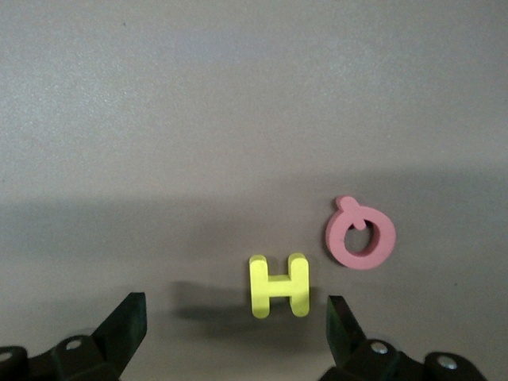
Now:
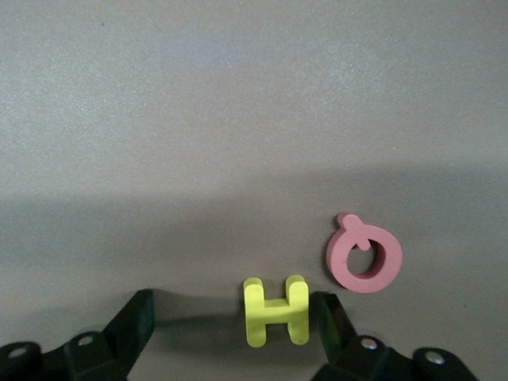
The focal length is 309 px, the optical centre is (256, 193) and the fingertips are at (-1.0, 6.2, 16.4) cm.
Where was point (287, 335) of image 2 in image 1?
[289, 307]
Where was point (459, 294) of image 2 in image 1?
[450, 273]
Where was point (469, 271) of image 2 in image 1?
[460, 252]
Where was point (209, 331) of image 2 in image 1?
[217, 303]
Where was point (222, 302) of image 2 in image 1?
[228, 277]
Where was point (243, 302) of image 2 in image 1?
[249, 277]
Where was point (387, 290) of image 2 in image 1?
[382, 268]
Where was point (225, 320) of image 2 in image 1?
[231, 293]
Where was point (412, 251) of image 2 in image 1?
[406, 231]
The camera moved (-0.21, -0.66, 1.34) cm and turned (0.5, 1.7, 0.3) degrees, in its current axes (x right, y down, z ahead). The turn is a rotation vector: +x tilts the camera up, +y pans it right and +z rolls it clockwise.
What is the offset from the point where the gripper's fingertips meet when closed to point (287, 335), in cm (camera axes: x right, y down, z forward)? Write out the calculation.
Match in image 1: (289, 307)
Lens distortion: small
With the camera's turn undone = (289, 307) rotated by (-0.5, -1.7, -0.3) degrees = (280, 310)
Disparity in y = 310 − 335 = -25 px
Pixels from centre = 310 − 193 = 117 px
Depth = (focal length × move down − pixels from centre × move ahead) ÷ disparity = (309 × (-0.66) − 117 × 1.34) ÷ (-25) = (-203.94 − 156.78) ÷ (-25) = -360.72 ÷ (-25) = 14.4 cm
Right of the camera = (x − centre x) × depth ÷ focal length = (287 − 256) × 14.4 ÷ 309 = 1.4 cm
Down from the camera = (y − centre y) × depth ÷ focal length = (335 − 193) × 14.4 ÷ 309 = 6.6 cm
From the fingertips = (right, down, depth) − fingertips = (1.4, 6.6, 14.4) − (-1.0, 6.2, 16.4) = (2.4, 0.4, -2.0) cm
Would closing now pinch that exact spot? maybe
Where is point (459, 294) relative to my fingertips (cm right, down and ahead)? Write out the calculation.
Match in image 1: (450, 273)
Lens distortion: small
With the camera's turn undone = (450, 273) rotated by (-0.5, -1.7, -0.3) degrees = (438, 273)
Disparity in x = 438 − 459 = -21 px
Pixels from centre = 438 − 256 = 182 px
Depth = (focal length × move right − pixels from centre × move ahead) ÷ disparity = (309 × (-0.21) − 182 × 1.34) ÷ (-21) = (-64.89 − 243.88) ÷ (-21) = -308.77 ÷ (-21) = 14.7 cm
Right of the camera = (x − centre x) × depth ÷ focal length = (459 − 256) × 14.7 ÷ 309 = 9.7 cm
Down from the camera = (y − centre y) × depth ÷ focal length = (294 − 193) × 14.7 ÷ 309 = 4.8 cm
From the fingertips = (right, down, depth) − fingertips = (9.7, 4.8, 14.7) − (-1.0, 6.2, 16.4) = (10.7, -1.4, -1.7) cm
Would closing now pinch that exact spot? no
